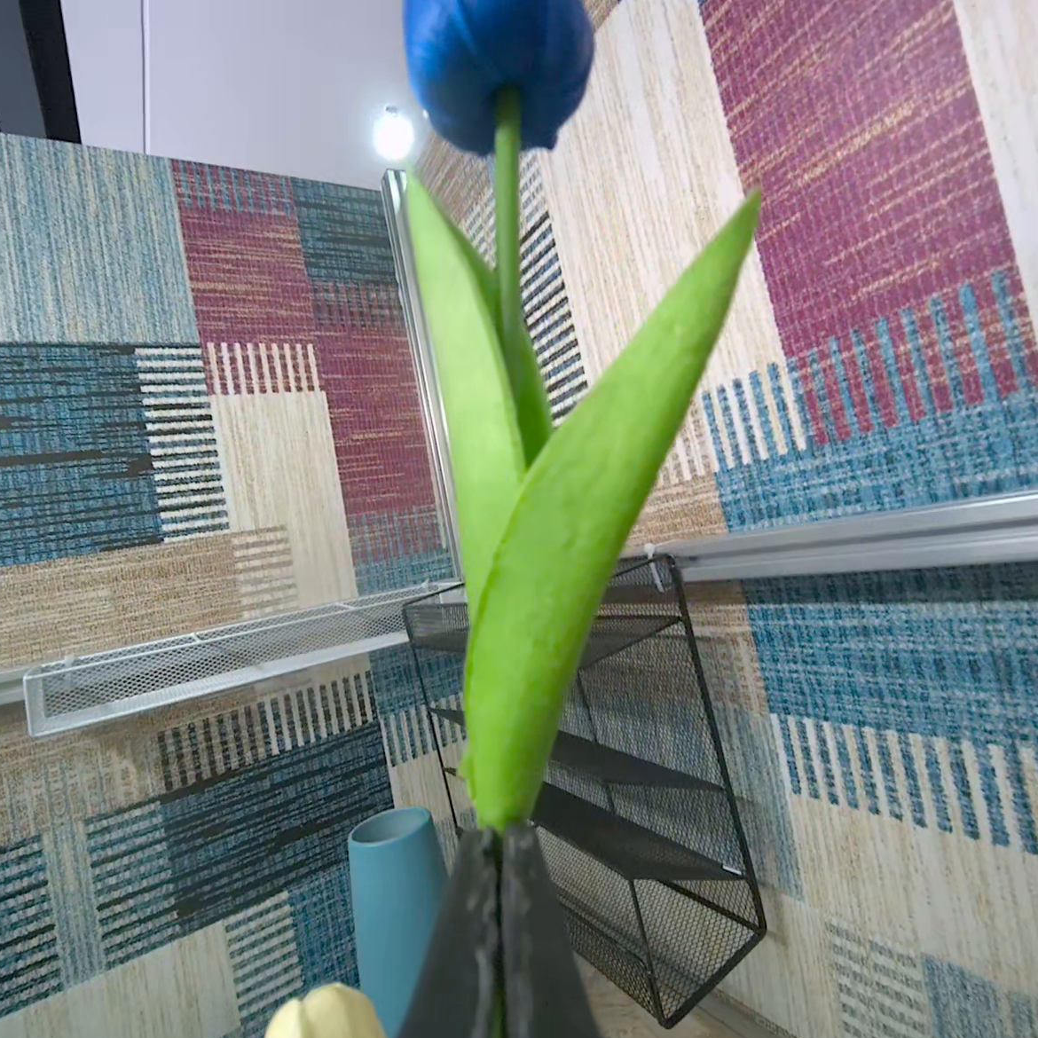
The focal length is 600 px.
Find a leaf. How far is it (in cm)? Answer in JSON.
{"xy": [603, 456], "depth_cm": 8.9}
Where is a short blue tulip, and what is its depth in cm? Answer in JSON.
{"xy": [479, 46], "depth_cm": 9.9}
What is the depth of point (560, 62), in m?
0.103
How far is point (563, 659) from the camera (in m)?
0.091
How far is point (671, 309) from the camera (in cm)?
8.9
